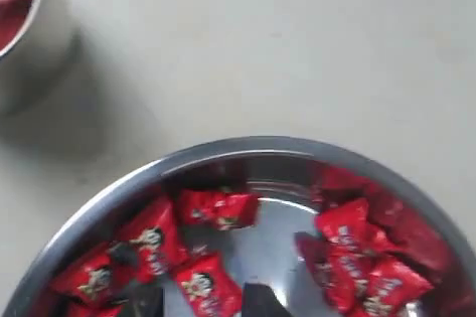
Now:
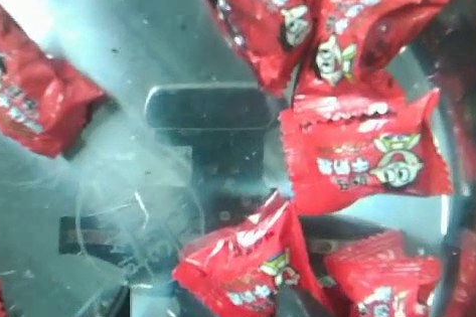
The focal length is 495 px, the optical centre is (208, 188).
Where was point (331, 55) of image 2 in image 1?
[375, 305]
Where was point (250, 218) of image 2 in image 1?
out of view
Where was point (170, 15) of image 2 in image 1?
[286, 262]
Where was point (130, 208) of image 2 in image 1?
out of view
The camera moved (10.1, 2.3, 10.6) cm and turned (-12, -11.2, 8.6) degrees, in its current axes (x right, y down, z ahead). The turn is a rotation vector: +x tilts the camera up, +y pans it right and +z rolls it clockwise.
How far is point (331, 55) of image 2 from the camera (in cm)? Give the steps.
Match in image 1: (375, 305)
Lens distortion: small
Corrected for the turn = (375, 305) rotated by (12, 11.2, -8.6) degrees = (496, 170)
Parallax in x = 496 − 331 = 165 px
Pixels from centre = 496 − 208 = 288 px
Depth = (focal length × move right − pixels from centre × move ahead) ÷ parallax = (495 × 10.1 − 288 × 10.6) ÷ 165 = (4999.5 − 3052.8) ÷ 165 = 1946.7 ÷ 165 = 11.8 cm
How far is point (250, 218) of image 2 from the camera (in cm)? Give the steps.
Match in image 1: out of view, so can't triangulate
Depth ≈ 14.4 cm
